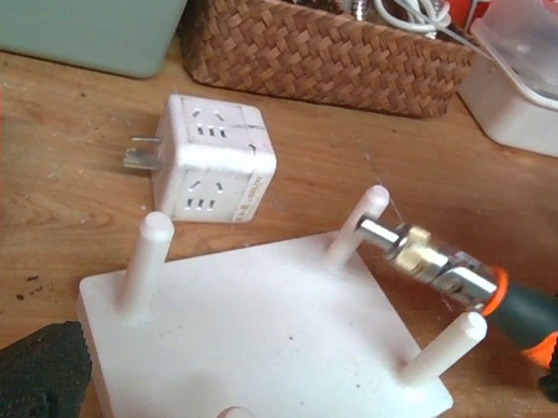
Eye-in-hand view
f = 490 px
Tell me how far into the scene the white cube adapter at (212, 162) sits, measured from the camera.
[A] 39cm [B] 59cm [C] 17cm [D] 26cm
Answer: D
I'm curious how wide the white cube adapter at (212, 162) is.
[A] 4cm [B] 9cm [C] 16cm
Answer: B
